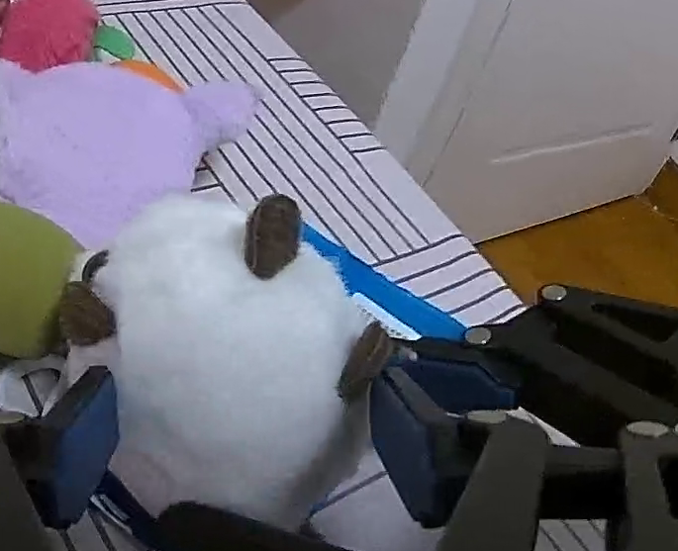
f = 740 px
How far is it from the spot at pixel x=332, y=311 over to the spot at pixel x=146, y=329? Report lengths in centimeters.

Approximately 4.0 centimeters.

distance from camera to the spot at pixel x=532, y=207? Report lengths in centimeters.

Approximately 138.0 centimeters.

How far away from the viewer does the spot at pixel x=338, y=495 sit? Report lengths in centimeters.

Approximately 22.5 centimeters.

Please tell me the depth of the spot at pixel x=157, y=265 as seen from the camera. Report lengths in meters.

Approximately 0.153 meters.

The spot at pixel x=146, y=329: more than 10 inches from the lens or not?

No.

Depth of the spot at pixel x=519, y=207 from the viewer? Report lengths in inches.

Approximately 53.0 inches.

